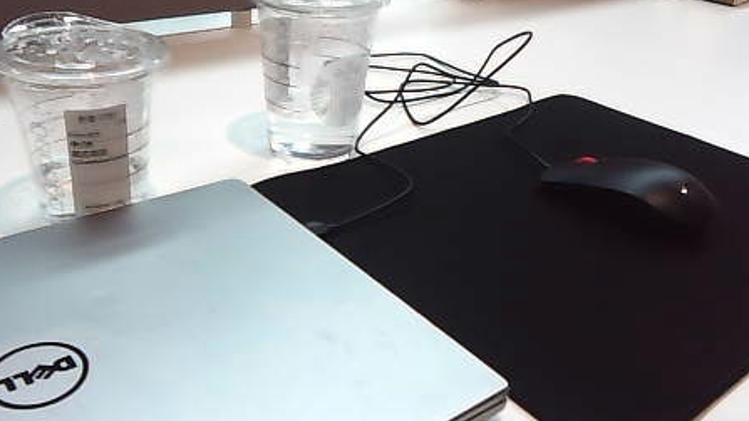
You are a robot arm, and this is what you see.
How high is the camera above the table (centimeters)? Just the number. 23.4
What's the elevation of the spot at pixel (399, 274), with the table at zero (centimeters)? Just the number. 0.0
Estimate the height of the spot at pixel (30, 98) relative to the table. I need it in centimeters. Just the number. 8.7
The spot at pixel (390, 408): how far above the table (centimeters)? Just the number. 1.8
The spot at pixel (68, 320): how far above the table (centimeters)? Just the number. 1.7
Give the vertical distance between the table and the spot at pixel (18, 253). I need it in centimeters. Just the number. 1.6
